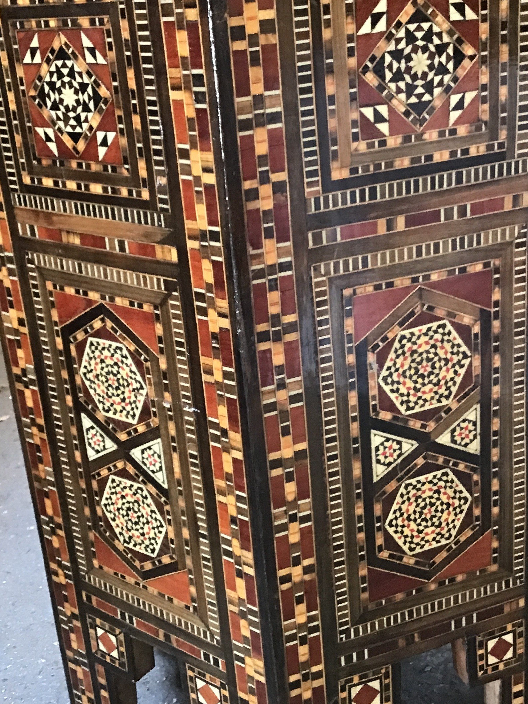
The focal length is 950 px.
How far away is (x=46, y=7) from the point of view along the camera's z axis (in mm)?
906

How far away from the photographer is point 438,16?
2.83 feet

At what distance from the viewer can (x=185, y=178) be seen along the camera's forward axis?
0.85 m

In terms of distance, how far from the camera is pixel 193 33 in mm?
791

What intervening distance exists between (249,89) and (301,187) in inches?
3.9

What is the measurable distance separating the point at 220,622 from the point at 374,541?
0.19 metres

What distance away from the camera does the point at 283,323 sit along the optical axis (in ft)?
2.91

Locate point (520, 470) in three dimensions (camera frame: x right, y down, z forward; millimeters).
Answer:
(284, 131, 1056)

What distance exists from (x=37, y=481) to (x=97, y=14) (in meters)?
0.58

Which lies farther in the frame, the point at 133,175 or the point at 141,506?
the point at 141,506

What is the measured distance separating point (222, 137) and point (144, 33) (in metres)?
0.12

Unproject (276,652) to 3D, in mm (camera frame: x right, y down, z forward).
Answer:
(13, 309, 981)

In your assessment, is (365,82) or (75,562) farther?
(75,562)

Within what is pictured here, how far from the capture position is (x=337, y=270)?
0.89m

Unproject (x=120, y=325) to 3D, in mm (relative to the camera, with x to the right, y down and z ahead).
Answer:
(-151, -28, 991)

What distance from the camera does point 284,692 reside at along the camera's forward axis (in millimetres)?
997

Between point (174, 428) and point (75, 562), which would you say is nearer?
point (174, 428)

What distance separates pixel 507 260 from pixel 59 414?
537mm

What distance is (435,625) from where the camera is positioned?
3.50 feet

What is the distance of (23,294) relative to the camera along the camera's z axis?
107cm

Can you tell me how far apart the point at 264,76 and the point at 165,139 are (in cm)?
11
